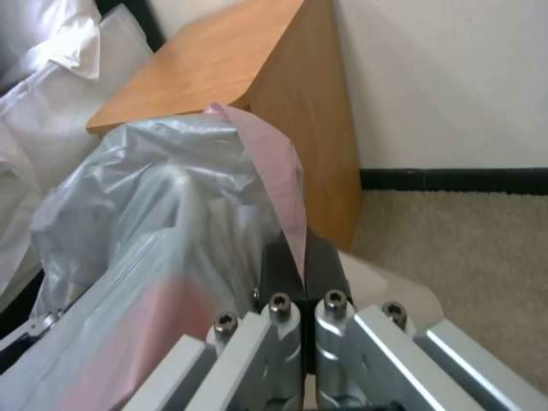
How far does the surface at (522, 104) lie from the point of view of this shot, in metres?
The depth is 0.523 metres.
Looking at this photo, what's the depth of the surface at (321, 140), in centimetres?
Somewhere near 53.8 centimetres.
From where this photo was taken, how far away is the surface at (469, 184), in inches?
The depth is 25.9 inches.
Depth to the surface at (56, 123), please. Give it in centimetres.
The surface at (56, 123) sits about 54.5 centimetres away.
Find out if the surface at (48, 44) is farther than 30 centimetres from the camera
Yep.
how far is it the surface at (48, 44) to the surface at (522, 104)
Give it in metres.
About 0.949 metres apart.
